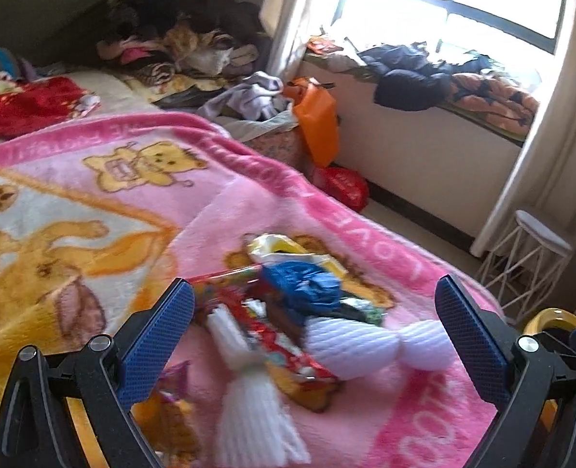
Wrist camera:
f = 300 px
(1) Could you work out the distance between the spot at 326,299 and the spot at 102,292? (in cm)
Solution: 21.1 cm
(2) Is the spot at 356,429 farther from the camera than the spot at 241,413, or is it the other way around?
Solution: the spot at 356,429
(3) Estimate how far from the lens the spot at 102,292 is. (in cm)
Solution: 23.5 cm
